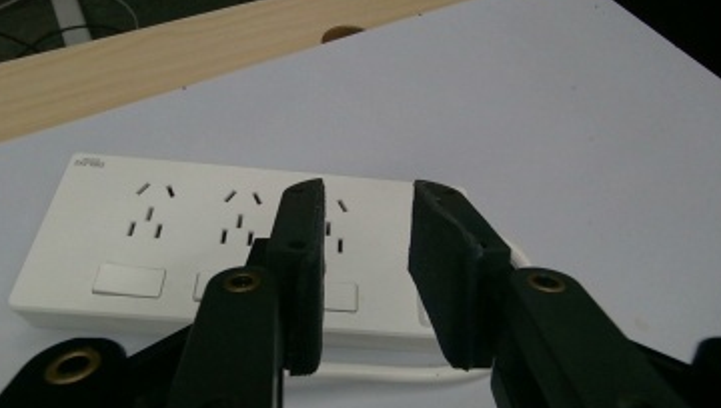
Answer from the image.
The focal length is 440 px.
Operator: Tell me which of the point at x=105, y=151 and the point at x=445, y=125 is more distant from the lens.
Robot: the point at x=445, y=125
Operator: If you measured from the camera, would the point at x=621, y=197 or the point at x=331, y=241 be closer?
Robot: the point at x=331, y=241
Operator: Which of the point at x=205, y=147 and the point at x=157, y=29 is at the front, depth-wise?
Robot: the point at x=205, y=147
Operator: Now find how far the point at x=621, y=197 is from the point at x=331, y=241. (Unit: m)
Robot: 0.200 m
